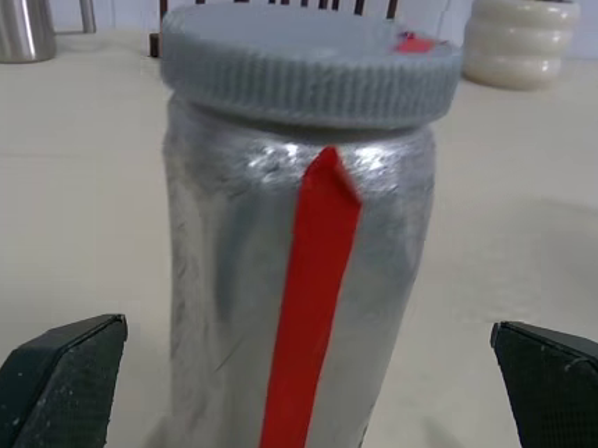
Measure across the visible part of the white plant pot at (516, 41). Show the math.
Actual span ≈ 9.0 cm
Opposite edges: (465, 34), (564, 49)
Apparent span = √((564 - 465)² + (49 - 34)²) = 100 px
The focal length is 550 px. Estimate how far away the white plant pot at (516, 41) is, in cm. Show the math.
Depth = focal length × actual span / apparent span = 550 × 9.0 / 100 = 49.5 cm
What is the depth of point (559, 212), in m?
0.281
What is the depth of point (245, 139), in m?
0.071
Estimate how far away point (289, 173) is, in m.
0.070
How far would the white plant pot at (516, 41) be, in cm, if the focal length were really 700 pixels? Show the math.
Depth = focal length × actual span / apparent span = 700 × 9.0 / 100 = 63.0 cm
